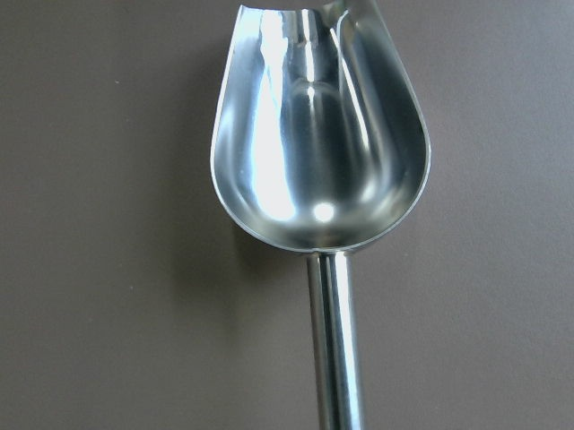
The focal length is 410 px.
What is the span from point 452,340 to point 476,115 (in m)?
0.118

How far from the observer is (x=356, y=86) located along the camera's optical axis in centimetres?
20.6

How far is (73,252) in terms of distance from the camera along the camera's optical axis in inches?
9.00

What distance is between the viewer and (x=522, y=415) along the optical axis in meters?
0.200

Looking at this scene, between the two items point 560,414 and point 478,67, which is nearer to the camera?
point 560,414

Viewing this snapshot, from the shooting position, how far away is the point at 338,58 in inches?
8.37

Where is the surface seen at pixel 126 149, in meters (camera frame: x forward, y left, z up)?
(0.234, 0.091, 0.036)

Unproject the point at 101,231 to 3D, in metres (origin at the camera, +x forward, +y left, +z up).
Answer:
(0.229, 0.103, -0.010)

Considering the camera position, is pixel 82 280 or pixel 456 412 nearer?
pixel 456 412

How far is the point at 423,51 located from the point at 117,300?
215 millimetres

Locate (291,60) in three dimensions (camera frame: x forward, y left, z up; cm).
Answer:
(21.6, -0.2, 8.0)

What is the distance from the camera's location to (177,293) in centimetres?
22.1

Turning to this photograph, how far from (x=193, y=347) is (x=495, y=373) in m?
0.152

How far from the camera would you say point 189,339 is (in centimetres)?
21.7

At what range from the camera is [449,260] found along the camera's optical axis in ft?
0.696

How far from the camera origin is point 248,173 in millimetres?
193

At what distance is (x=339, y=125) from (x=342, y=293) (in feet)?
0.263

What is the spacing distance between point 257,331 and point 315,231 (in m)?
0.069

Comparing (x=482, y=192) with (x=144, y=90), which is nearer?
(x=482, y=192)

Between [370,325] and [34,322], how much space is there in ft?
0.592

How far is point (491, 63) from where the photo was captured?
224mm
